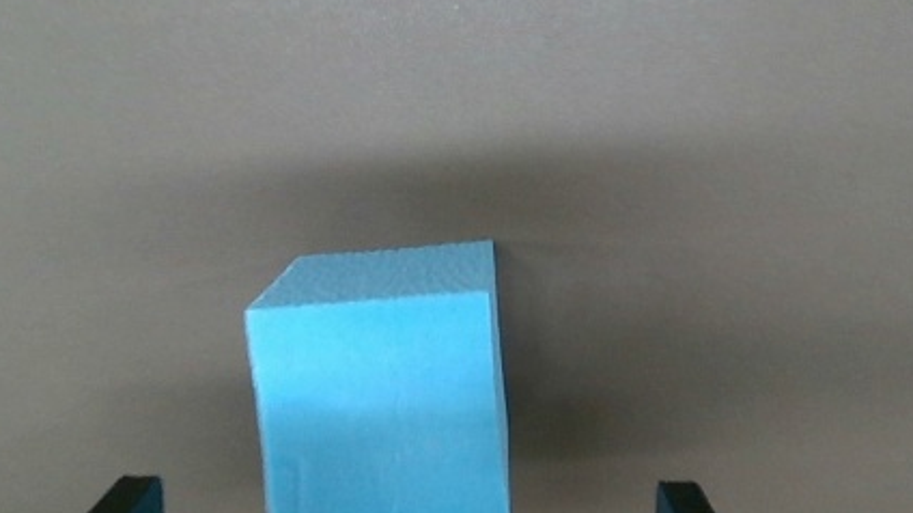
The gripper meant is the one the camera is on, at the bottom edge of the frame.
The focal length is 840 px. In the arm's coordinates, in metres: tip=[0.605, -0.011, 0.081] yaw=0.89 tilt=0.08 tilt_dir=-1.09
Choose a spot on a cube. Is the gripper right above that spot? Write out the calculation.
Cube: pixel (384, 399)
Spot straight below the gripper: (422, 442)
Error right in the image ≈ -0.008 m
Error up in the image ≈ 0.010 m
Image right, in the arm's axes = (cos(yaw), sin(yaw)) = (cos(0.89), sin(0.89)) = (0.629, 0.777)
Image up, in the arm's axes = (-sin(yaw), cos(yaw)) = (-0.777, 0.629)
Move = error right · image right + error up · image up = -0.008 · (0.629, 0.777) + 0.010 · (-0.777, 0.629) = (-0.013, 0.000) m
Goal = tip + move = (0.605, -0.011) + (-0.013, 0.000) = (0.592, -0.011) m
Length of the move = √((-0.013)² + 0.000²) = 0.013 m
Lined up (within 0.02 m)? 0.013 < 0.02, so yes
